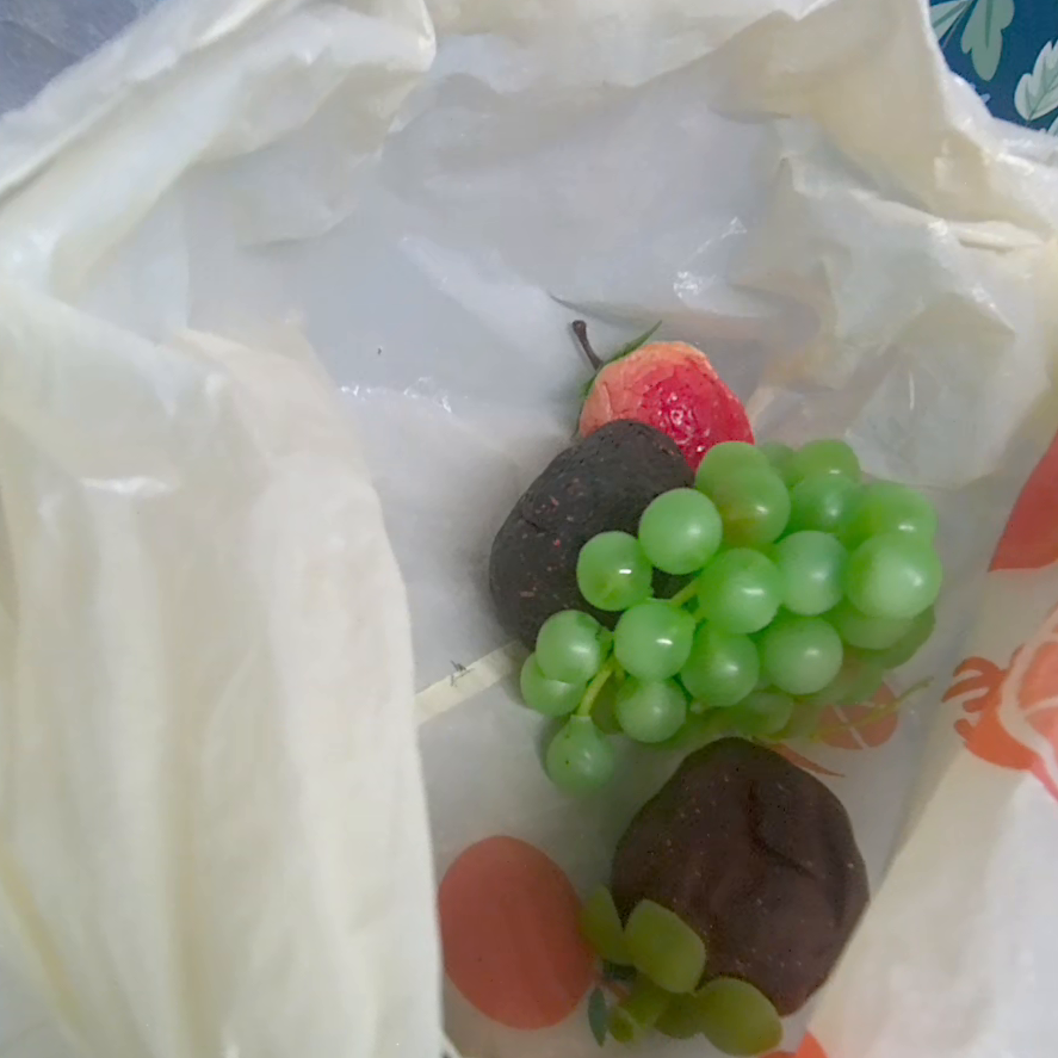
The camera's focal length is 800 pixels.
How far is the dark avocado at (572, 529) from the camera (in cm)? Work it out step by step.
True size: about 6.7 cm
Endpoints: (498, 619), (655, 430)
Size in the image = sqrt((655 - 498)^2 + (619 - 430)^2) = 246 px
Distance from the camera = focal length * true size / size in the image = 800 * 6.7 / 246 = 21.8 cm
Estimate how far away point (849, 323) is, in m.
0.231
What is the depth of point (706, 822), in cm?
18.4
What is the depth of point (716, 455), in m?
0.198
